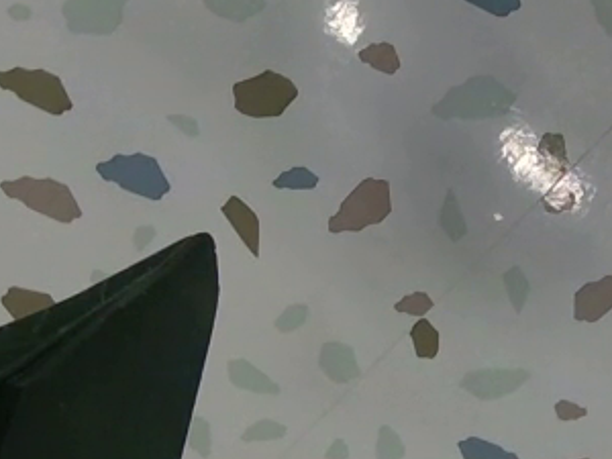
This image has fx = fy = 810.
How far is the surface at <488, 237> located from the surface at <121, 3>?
About 11.0 centimetres.

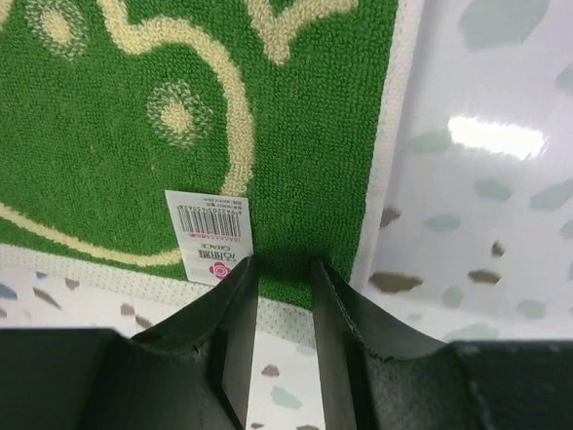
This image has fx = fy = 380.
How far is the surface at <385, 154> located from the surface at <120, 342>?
About 9.8 centimetres.

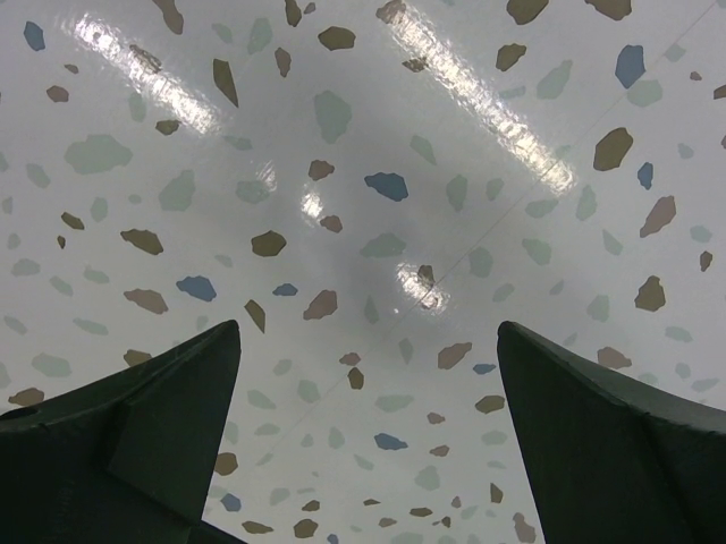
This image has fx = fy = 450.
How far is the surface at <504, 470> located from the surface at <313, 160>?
About 20.8 centimetres.

